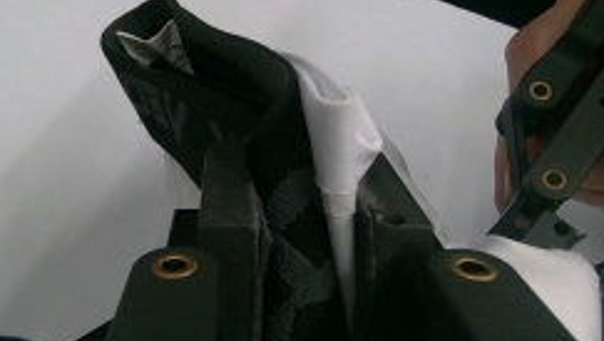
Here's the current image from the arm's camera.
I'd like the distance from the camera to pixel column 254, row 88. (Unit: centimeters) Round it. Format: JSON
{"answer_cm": 11}
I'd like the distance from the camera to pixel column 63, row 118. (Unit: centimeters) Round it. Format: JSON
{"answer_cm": 28}
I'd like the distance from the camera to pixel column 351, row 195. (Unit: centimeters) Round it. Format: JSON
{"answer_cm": 9}
